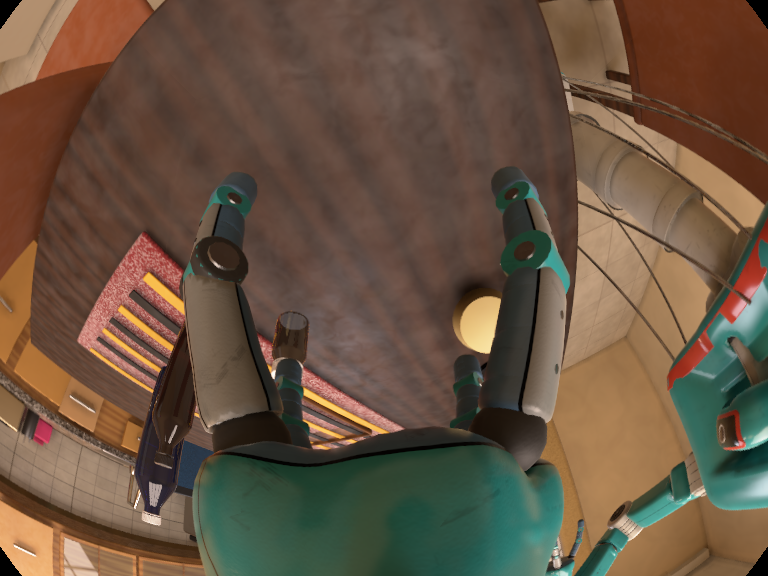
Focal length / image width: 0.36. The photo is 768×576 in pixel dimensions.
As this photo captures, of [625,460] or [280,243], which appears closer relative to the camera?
[280,243]

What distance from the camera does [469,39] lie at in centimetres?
16.2

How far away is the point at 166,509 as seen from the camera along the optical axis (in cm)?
130.7

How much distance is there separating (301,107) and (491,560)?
26.8 centimetres

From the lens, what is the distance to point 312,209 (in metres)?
0.27

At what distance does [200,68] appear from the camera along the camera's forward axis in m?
0.15

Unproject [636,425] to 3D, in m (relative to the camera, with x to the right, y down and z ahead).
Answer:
(2.628, 1.431, 1.794)

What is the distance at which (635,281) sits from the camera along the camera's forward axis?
1.72 m

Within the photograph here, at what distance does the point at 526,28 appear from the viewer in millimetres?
148

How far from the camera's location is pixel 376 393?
0.56 meters

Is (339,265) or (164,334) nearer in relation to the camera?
(339,265)

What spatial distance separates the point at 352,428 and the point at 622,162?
856 mm

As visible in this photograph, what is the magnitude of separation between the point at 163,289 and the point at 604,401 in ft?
11.41

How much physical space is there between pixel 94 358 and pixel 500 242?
908 mm

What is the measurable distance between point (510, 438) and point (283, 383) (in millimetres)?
119

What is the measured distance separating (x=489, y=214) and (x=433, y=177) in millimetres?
82

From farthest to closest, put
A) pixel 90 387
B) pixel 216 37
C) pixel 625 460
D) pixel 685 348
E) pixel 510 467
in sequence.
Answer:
pixel 625 460, pixel 90 387, pixel 685 348, pixel 216 37, pixel 510 467

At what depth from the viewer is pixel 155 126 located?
17.1 cm

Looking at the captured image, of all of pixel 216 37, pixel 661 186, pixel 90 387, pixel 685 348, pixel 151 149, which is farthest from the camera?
pixel 90 387

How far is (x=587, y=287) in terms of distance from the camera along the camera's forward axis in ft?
5.47

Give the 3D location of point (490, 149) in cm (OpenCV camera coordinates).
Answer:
(10.5, -13.6, 23.7)

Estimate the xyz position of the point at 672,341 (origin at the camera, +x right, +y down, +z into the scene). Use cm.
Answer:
(260.9, 48.4, 151.6)

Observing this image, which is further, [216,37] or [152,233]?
[152,233]
